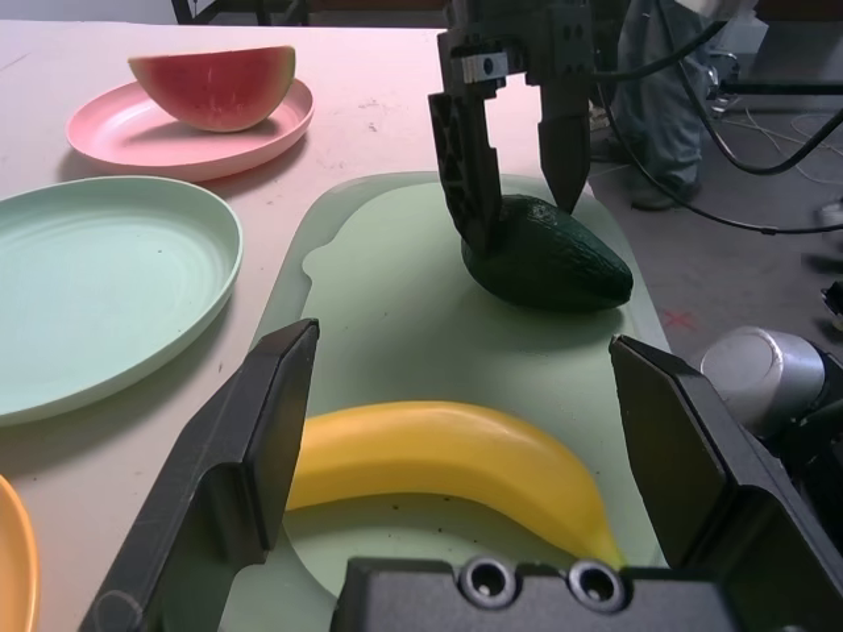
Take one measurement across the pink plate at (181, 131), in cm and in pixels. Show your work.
Real span ~ 19.3 cm
Opposite edges: (66, 134), (306, 128)
Apparent span = sqrt((306 - 66)**2 + (134 - 128)**2) = 240 px
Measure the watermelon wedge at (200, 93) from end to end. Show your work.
Real span ~ 11.4 cm
Opposite edges: (152, 97), (288, 86)
Apparent span = sqrt((288 - 152)**2 + (97 - 86)**2) = 136 px
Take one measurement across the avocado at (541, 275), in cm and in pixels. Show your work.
Real span ~ 5.3 cm
Opposite edges: (517, 304), (583, 226)
Apparent span = sqrt((583 - 517)**2 + (304 - 226)**2) = 102 px
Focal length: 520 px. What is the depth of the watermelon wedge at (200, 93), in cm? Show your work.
Depth = focal length * real span / apparent span = 520 * 11.4 / 136 = 43.6 cm
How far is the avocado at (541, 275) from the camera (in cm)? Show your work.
Depth = focal length * real span / apparent span = 520 * 5.3 / 102 = 27.0 cm
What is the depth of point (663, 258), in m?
1.670
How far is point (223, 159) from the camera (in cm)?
38.9
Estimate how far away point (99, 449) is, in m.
0.238
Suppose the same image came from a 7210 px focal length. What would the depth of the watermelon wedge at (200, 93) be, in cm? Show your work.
Depth = focal length * real span / apparent span = 7210 * 11.4 / 136 = 604.4 cm
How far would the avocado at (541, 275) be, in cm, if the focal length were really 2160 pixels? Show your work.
Depth = focal length * real span / apparent span = 2160 * 5.3 / 102 = 112.2 cm
